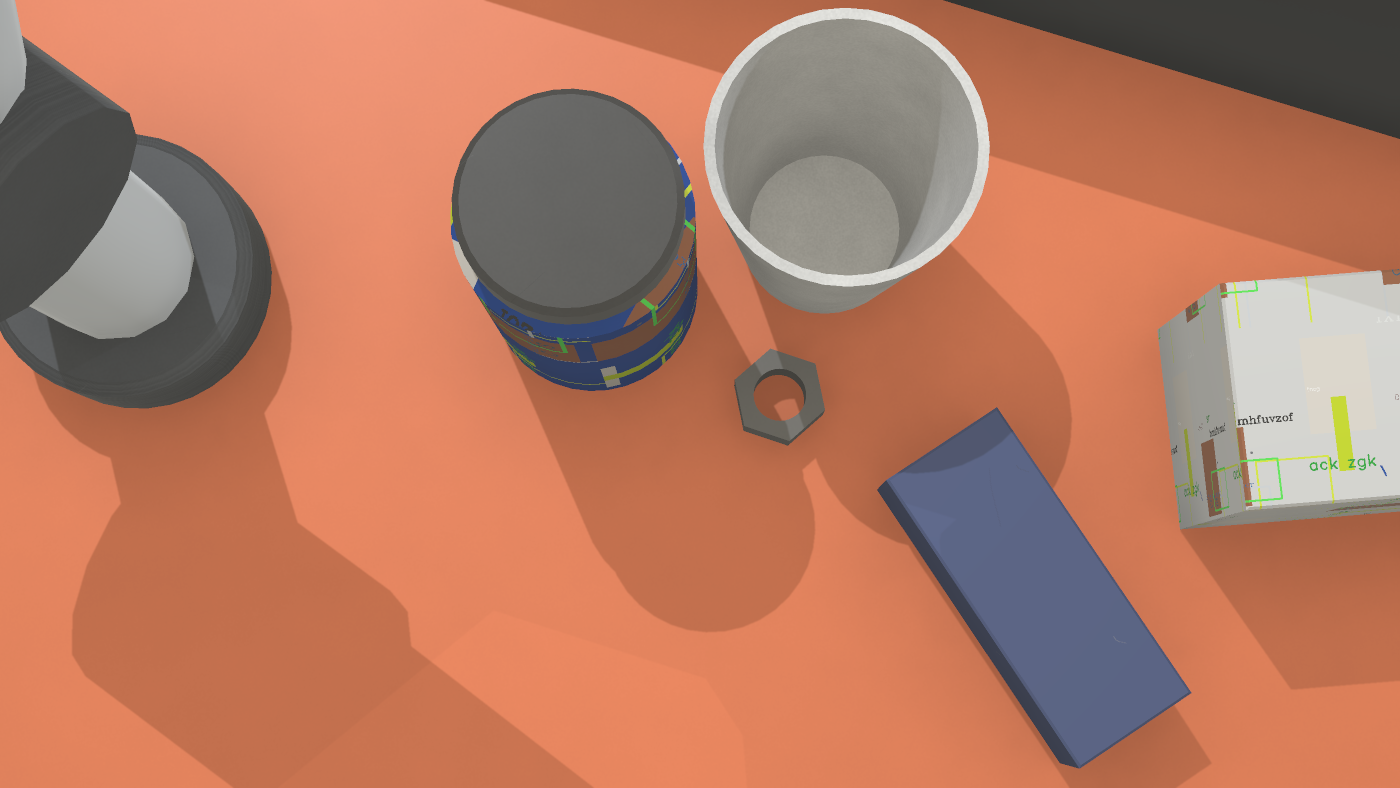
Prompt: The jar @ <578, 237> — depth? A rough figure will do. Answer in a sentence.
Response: The jar @ <578, 237> sits about 513 mm away.

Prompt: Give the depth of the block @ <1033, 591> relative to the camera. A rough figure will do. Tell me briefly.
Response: Somewhere near 593 mm.

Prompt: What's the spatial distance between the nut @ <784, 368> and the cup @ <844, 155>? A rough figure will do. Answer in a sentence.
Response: It comes to 73 mm.

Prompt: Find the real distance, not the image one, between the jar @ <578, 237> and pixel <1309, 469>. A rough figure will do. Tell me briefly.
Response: Around 212 mm, point to point.

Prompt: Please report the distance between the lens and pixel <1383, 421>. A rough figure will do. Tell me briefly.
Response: Maybe 554 mm.

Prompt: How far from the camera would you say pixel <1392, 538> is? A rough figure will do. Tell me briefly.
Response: Approximately 629 mm.

